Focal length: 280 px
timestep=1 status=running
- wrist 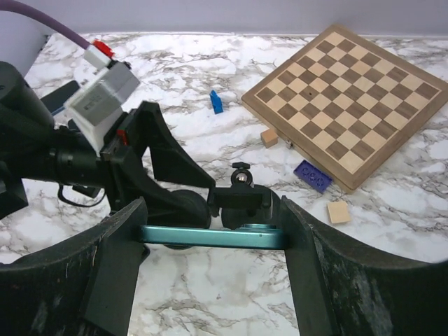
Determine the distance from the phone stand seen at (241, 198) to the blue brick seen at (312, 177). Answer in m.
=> Roughly 0.234 m
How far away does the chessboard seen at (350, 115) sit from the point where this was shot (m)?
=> Roughly 0.514 m
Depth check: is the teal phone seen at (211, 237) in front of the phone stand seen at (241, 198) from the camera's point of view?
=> Yep
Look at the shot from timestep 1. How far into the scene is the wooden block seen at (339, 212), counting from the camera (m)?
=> Roughly 0.453 m
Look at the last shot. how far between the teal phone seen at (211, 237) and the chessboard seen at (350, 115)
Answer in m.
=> Roughly 0.479 m
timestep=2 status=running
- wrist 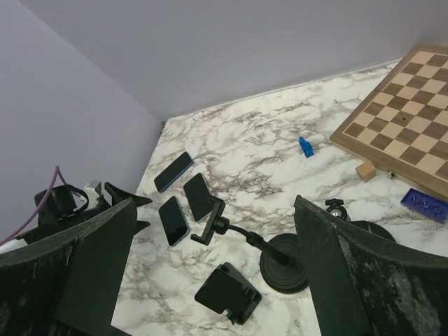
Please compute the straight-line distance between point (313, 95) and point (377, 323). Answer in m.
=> Roughly 0.711 m
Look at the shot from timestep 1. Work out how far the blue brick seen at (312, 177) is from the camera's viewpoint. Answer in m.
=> Roughly 0.496 m
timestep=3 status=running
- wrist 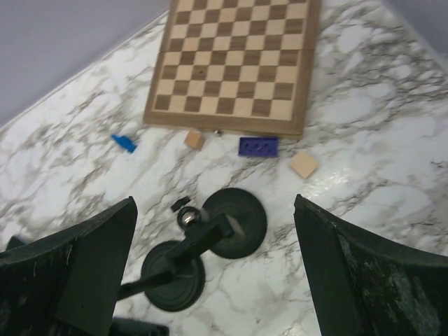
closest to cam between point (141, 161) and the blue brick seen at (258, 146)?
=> The blue brick seen at (258, 146)
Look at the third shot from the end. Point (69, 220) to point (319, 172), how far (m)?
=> Roughly 0.501 m
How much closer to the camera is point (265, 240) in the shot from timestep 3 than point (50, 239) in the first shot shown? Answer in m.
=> 0.122 m
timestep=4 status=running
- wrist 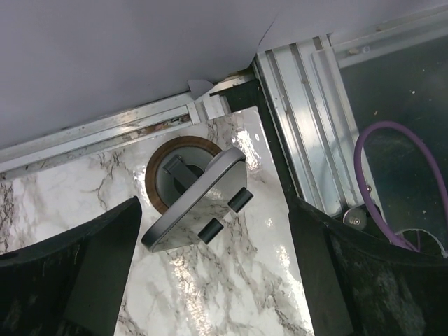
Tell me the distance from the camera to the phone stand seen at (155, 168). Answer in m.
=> Roughly 0.285 m
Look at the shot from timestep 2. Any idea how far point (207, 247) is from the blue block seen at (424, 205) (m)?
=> Roughly 0.439 m
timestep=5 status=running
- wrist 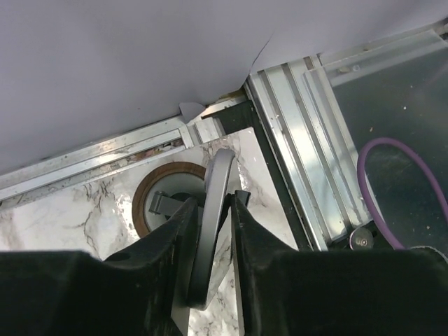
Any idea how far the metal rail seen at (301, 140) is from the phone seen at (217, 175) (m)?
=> Roughly 0.208 m
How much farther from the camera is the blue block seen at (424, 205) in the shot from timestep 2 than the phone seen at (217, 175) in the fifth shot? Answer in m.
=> 0.323 m
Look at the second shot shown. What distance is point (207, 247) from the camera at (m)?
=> Roughly 0.650 m
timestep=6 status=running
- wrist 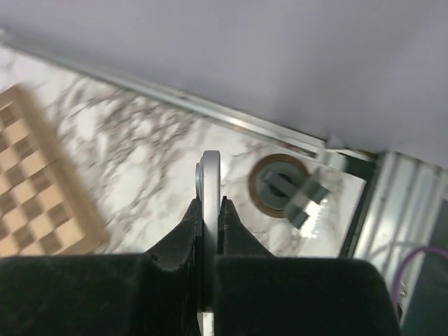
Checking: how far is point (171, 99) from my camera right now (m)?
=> Roughly 0.437 m
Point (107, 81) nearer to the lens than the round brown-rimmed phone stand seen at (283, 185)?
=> Nope
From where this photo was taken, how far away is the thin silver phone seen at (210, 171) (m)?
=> Roughly 0.117 m
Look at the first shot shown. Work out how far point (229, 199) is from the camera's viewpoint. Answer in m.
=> Roughly 0.312 m
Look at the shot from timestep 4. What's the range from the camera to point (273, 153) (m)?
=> Roughly 0.314 m
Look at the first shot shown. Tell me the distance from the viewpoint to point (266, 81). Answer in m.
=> Roughly 0.583 m
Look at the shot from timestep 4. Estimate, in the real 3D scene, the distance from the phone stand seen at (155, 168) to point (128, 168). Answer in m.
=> Roughly 0.030 m
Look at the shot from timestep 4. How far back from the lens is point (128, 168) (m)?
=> Roughly 0.290 m
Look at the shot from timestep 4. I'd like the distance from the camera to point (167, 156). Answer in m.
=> Roughly 0.285 m
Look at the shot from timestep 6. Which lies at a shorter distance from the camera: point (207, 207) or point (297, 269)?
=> Point (297, 269)
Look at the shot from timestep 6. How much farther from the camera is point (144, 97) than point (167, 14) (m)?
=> Roughly 0.168 m
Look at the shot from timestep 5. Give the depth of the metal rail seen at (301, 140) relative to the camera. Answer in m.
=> Roughly 0.306 m
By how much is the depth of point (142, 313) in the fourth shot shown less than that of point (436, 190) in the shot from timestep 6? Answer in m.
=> 0.098 m
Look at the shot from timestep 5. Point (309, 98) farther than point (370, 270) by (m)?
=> Roughly 0.280 m
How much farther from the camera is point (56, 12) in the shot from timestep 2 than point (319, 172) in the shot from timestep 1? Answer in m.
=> 0.273 m
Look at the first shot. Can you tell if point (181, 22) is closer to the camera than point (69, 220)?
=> Nope
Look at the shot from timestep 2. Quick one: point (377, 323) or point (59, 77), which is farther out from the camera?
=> Point (59, 77)
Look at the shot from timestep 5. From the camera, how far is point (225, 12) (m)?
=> Roughly 0.168 m
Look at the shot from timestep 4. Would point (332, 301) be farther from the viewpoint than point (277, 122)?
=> Nope
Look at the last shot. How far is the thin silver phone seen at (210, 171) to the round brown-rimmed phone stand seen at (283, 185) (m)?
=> Roughly 0.283 m
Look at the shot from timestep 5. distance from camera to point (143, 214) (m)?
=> Roughly 0.261 m
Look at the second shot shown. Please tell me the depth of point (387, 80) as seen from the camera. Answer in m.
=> Roughly 0.585 m
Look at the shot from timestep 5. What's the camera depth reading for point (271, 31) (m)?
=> Roughly 0.218 m
